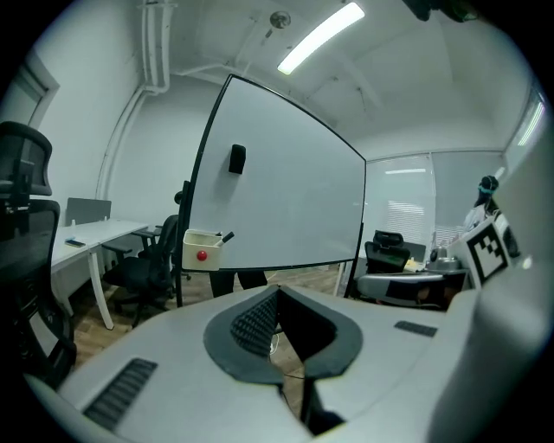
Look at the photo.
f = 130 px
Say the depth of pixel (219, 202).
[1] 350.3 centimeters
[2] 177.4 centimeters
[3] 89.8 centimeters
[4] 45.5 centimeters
[4] 45.5 centimeters
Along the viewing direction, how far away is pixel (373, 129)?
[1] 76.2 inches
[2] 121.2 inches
[1] 76.2 inches
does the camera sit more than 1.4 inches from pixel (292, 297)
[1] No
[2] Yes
[2] Yes
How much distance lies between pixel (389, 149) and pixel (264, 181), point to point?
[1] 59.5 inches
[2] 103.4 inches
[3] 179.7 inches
[2] 103.4 inches
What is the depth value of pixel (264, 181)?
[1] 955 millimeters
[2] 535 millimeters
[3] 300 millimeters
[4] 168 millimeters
[2] 535 millimeters
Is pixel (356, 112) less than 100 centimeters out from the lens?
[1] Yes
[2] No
[2] No
